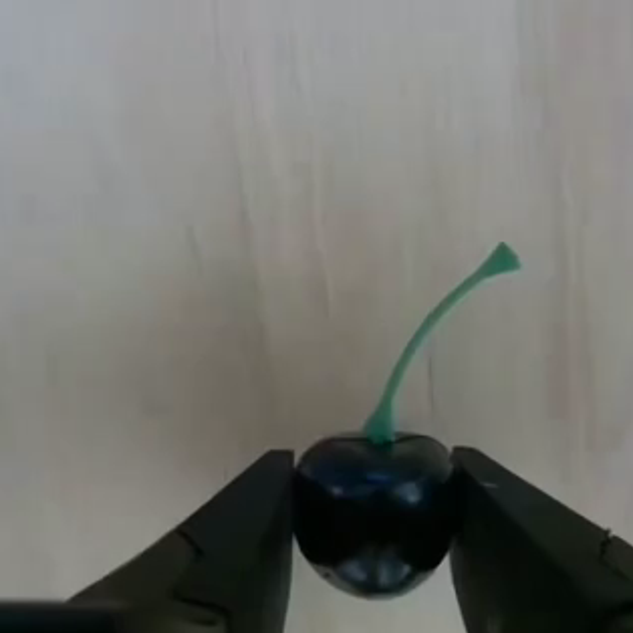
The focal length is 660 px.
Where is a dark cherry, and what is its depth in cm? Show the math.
Location: (375, 490)
Edge pixels: (376, 444), (376, 597)
Size in pixels = 597 - 444 = 153 px
Physical size ≈ 2.2 cm
Distance = focal length · physical size / size in pixels = 660 · 2.2 / 153 = 9.5 cm
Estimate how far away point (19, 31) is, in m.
0.098
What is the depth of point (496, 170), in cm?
10.5
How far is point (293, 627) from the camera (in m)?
0.121
